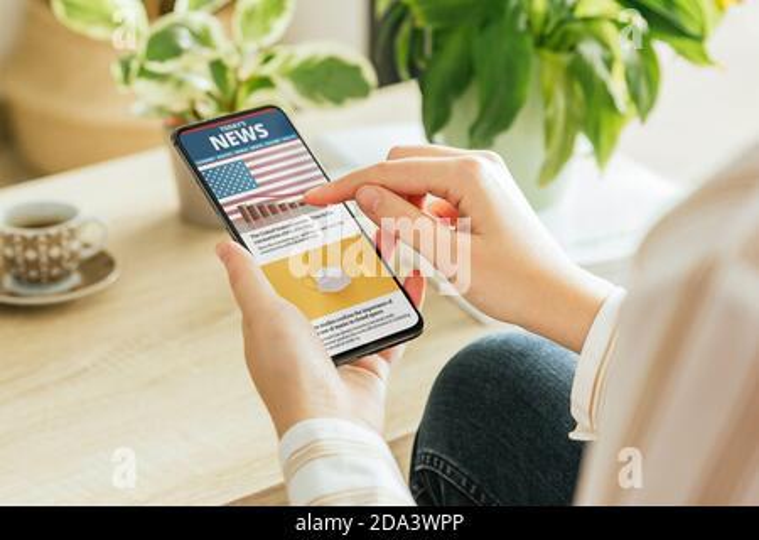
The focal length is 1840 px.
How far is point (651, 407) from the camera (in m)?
0.727
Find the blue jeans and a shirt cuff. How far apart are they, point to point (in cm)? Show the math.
Blue jeans: pixel (500, 427), depth: about 106.5 cm
Shirt cuff: pixel (594, 367), depth: about 98.5 cm
Gap across the image: about 6.0 cm
Depth gap = 106.5 - 98.5 = 8.0 cm
Straight-line distance = sqrt(gap across the image^2 + depth gap^2) = sqrt(6.0^2 + 8.0^2) = 10.0 cm
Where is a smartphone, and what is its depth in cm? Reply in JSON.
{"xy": [297, 232], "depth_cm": 107.0}
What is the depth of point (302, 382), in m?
0.907
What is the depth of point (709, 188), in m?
0.706
